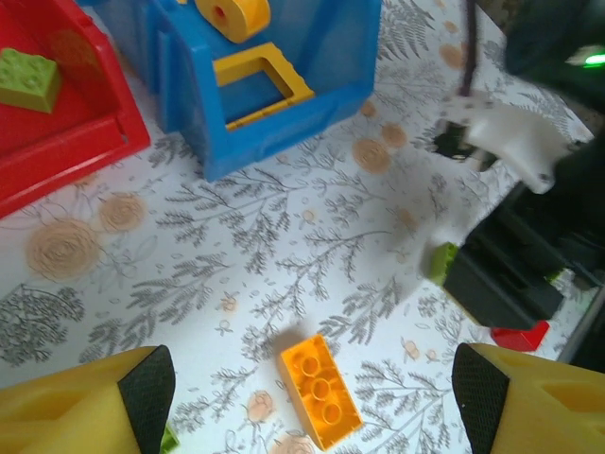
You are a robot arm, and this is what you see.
Input: Compute the x-y correction (gripper frame, no approach) needed to point the gripper at the orange brick.
Output: The offset is 0.9 centimeters right and 12.7 centimeters down.
Input: From fingertips to the blue bin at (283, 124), what's the distance?
Output: I'd put it at 20.0 centimeters.
Input: Project the fingertip-to-orange brick vector onto the approach axis: how long is it?
Output: Something like 9.9 centimeters.
